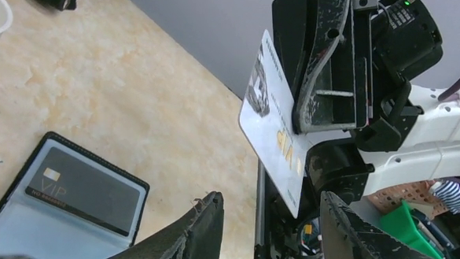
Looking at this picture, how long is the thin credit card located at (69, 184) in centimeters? 8.5cm.
